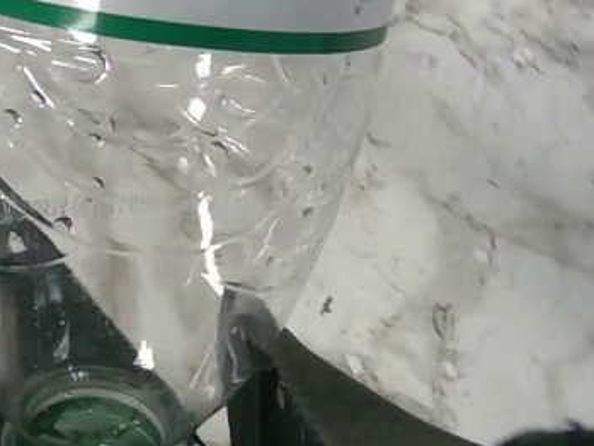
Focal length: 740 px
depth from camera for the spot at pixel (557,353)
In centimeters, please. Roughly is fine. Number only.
28
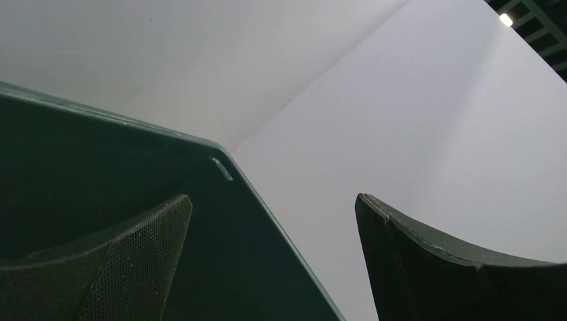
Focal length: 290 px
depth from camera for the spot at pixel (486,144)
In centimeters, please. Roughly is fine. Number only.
73
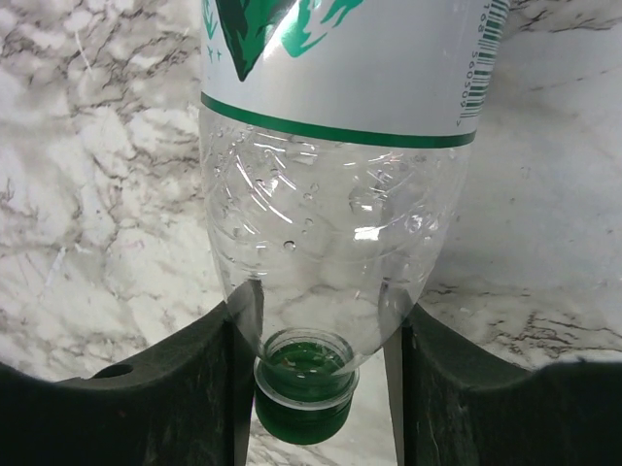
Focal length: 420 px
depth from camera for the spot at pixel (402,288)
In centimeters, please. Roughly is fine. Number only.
9
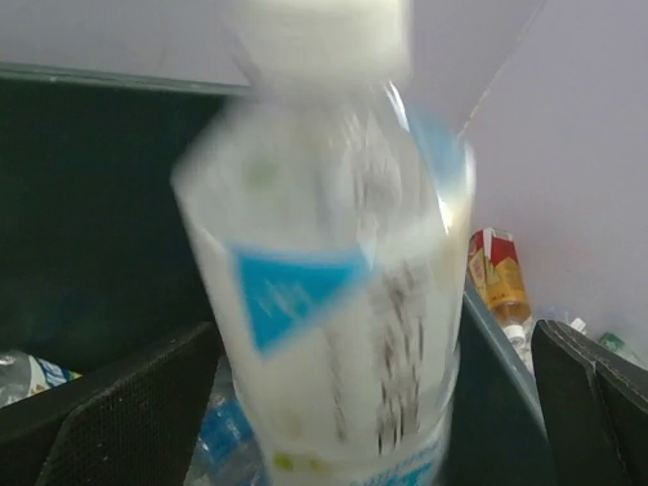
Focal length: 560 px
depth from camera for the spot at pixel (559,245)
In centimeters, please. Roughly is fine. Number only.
79
